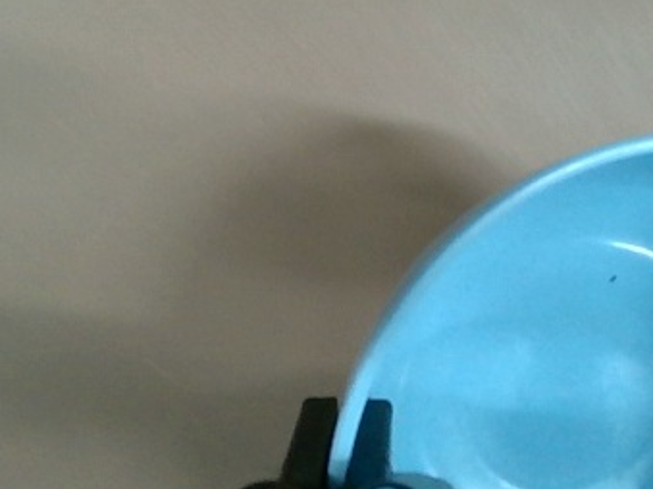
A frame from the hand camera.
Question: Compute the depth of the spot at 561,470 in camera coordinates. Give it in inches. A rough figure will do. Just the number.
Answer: 7

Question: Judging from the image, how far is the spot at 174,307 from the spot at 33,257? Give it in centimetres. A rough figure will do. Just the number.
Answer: 4

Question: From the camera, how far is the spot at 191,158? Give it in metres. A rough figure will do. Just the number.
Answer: 0.21

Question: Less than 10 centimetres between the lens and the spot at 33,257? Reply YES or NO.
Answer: NO.

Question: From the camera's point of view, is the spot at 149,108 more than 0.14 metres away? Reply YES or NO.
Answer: YES.

